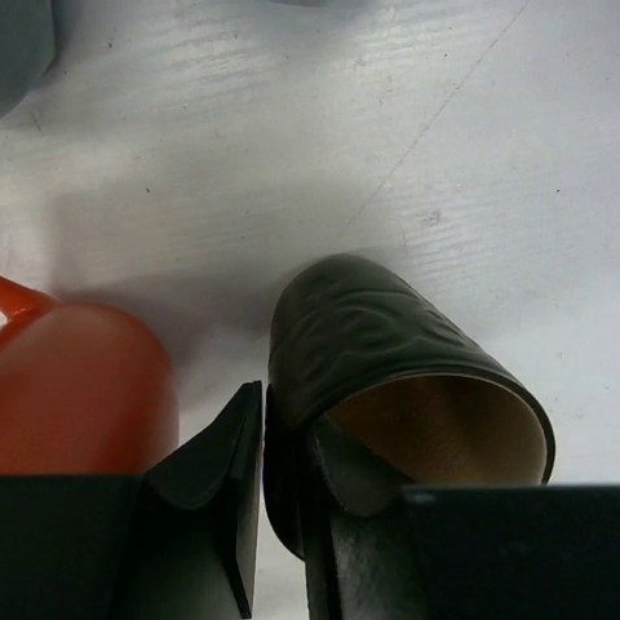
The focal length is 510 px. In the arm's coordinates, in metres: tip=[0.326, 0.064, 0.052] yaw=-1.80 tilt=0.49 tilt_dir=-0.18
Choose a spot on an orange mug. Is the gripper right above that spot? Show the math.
Orange mug: pixel (61, 390)
Spot straight below the gripper: (275, 379)
Error right in the image ≈ -0.050 m
Error up in the image ≈ 0.012 m (measured parallel to the ground, though from here the point appears below the landing spot)
Image right, in the arm's axes = (cos(yaw), sin(yaw)) = (cos(-1.80), sin(-1.80)) = (-0.227, -0.974)
Image up, in the arm's axes = (-sin(yaw), cos(yaw)) = (0.974, -0.227)
Move = error right × image right + error up × image up = -0.050 × (-0.227, -0.974) + 0.012 × (0.974, -0.227) = (0.023, 0.046) m
Goal = tip + move = (0.326, 0.064) + (0.023, 0.046) = (0.349, 0.110) m
Length of the move = √(0.023² + 0.046²) = 0.051 m
Lined up (within 0.02 m)? 0.051 ≥ 0.02, so no
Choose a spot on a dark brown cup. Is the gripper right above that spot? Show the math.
Dark brown cup: pixel (366, 355)
Spot straight below the gripper: (275, 379)
Error right in the image ≈ 0.022 m
Error up in the image ≈ 0.021 m
Image right, in the arm's axes = (cos(yaw), sin(yaw)) = (cos(-1.80), sin(-1.80)) = (-0.227, -0.974)
Image up, in the arm's axes = (-sin(yaw), cos(yaw)) = (0.974, -0.227)
Move = error right × image right + error up × image up = 0.022 × (-0.227, -0.974) + 0.021 × (0.974, -0.227) = (0.015, -0.026) m
Goal = tip + move = (0.326, 0.064) + (0.015, -0.026) = (0.341, 0.038) m
Length of the move = √(0.015² + (-0.026)²) = 0.030 m
Lined up (within 0.02 m)? 0.030 ≥ 0.02, so no
